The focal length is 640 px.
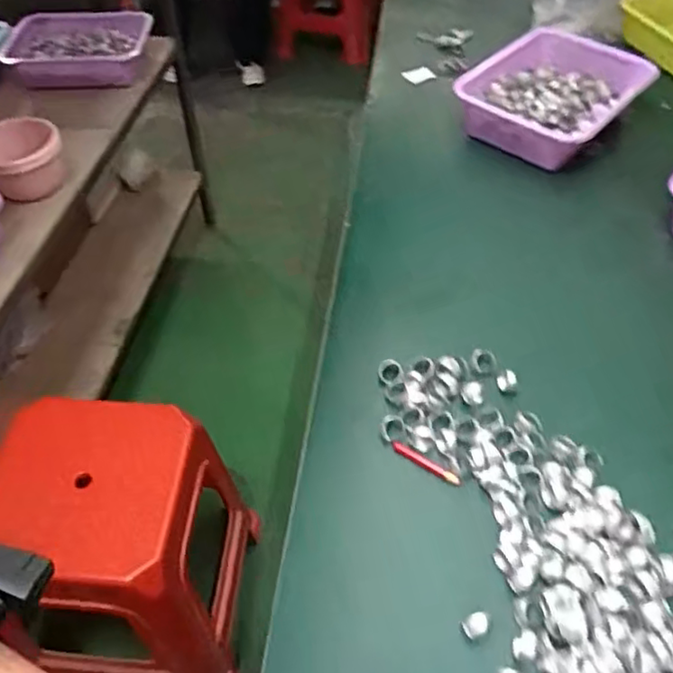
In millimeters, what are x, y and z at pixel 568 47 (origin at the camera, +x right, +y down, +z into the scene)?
(377, -469, 1063)

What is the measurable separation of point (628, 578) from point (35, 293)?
3.935 feet

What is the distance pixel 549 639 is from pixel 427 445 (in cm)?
20.8

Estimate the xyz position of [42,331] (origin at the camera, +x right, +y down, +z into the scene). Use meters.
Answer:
(-0.607, -0.010, 1.297)

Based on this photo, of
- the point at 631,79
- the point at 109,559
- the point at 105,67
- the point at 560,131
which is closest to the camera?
the point at 109,559

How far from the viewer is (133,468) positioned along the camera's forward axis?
2.871ft

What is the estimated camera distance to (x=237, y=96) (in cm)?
202.8

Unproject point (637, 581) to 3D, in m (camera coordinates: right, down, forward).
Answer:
(0.266, 0.217, 0.568)

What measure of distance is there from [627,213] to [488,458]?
431 mm

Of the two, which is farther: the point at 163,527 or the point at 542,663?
the point at 163,527

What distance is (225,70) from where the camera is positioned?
2.15 metres

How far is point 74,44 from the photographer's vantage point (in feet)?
4.16

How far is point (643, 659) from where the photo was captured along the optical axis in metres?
0.50

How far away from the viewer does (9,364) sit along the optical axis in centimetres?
125.0

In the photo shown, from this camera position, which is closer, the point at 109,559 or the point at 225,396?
the point at 109,559

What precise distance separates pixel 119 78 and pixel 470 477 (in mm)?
1037

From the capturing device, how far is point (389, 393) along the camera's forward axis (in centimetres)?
70.3

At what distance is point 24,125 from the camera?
1064 mm

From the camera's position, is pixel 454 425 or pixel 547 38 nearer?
pixel 454 425

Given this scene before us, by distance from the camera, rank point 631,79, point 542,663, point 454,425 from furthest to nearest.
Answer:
point 631,79
point 454,425
point 542,663

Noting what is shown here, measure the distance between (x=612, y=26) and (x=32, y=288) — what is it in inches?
50.15

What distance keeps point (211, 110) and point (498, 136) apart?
129.5 cm

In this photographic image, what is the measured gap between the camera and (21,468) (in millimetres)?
869
